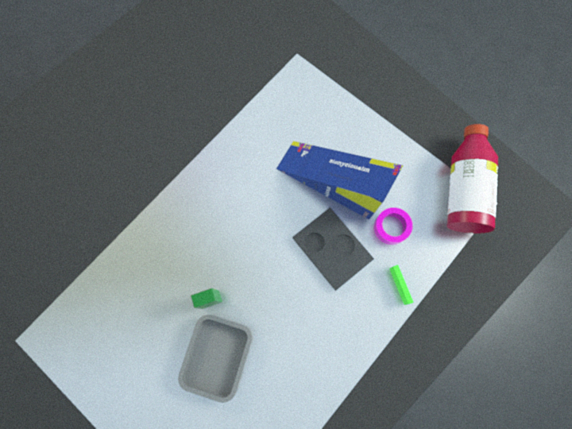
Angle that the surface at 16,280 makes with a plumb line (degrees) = 90
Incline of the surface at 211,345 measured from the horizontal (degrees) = 0
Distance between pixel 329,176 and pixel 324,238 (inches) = 3.3
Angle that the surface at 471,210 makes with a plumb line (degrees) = 69
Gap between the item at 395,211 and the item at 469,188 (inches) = 1.7
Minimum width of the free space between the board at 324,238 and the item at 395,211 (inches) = 1.0
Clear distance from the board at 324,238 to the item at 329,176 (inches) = 0.5
